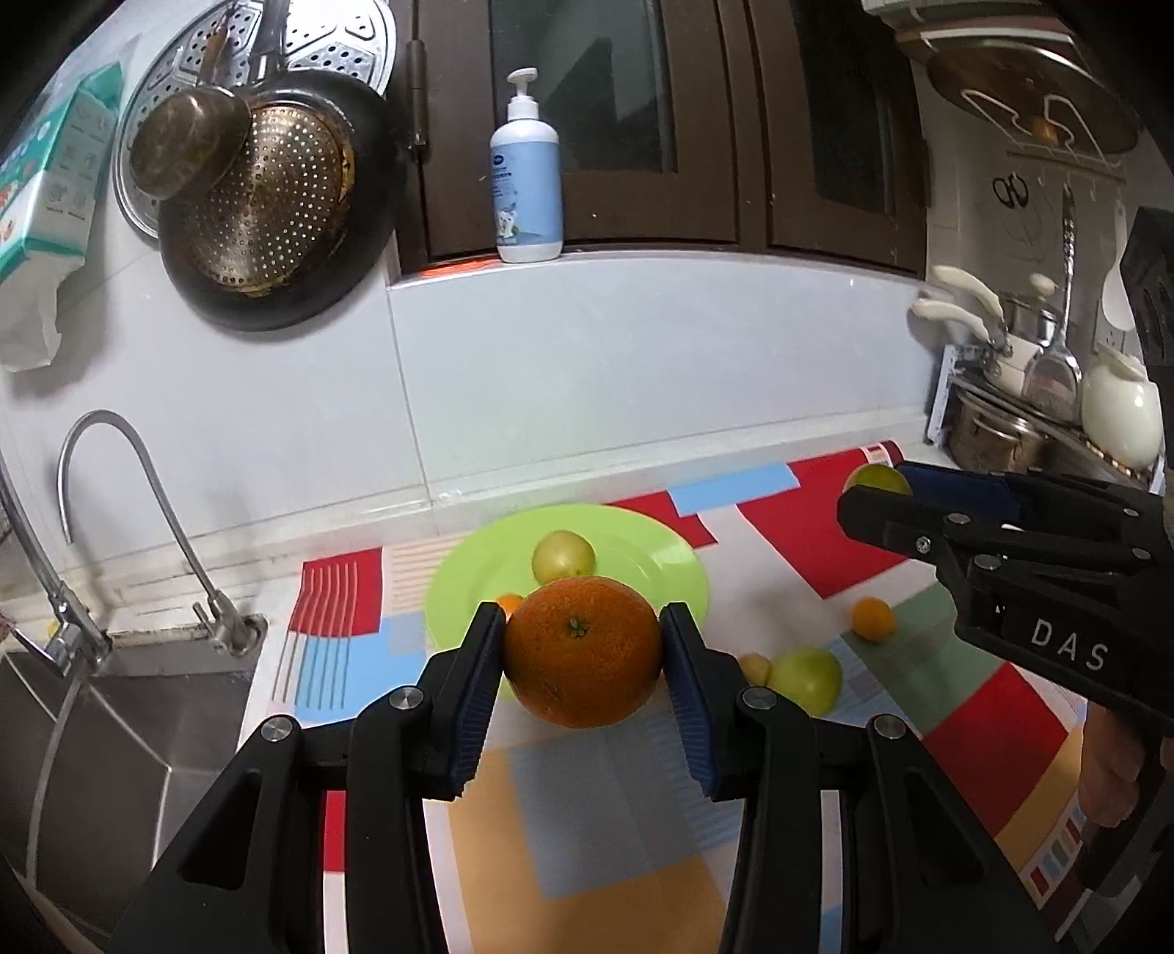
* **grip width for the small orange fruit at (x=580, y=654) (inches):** 1.5
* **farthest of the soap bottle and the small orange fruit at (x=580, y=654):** soap bottle
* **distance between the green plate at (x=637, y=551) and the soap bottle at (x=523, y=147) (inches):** 14.2
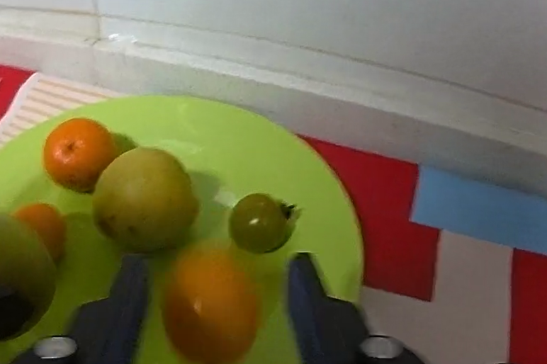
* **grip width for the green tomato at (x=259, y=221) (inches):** 1.2
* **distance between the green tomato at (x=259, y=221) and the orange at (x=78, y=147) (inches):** 4.0
